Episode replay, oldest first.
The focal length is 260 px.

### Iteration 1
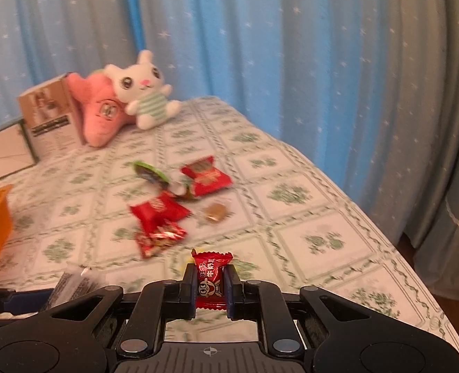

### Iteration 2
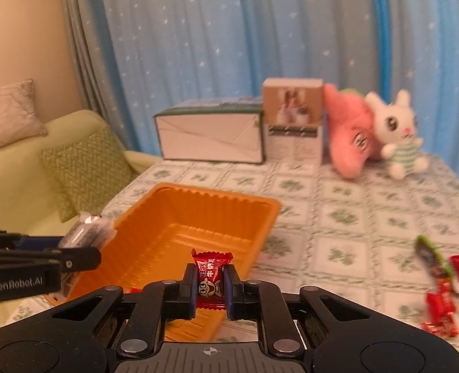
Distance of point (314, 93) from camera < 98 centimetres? yes
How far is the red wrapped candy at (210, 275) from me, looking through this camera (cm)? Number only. 13.2
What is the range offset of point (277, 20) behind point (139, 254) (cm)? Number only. 32.8
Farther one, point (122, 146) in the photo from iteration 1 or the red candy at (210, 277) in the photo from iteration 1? point (122, 146) in the photo from iteration 1
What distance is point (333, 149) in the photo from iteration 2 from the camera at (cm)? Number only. 54.0
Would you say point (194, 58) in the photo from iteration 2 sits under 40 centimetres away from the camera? no
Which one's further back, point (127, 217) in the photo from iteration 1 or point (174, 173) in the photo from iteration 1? point (174, 173) in the photo from iteration 1
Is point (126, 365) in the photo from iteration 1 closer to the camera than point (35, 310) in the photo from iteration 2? yes
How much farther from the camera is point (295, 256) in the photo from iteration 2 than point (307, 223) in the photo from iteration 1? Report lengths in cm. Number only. 7.4
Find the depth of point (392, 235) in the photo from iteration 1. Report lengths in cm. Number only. 107.5
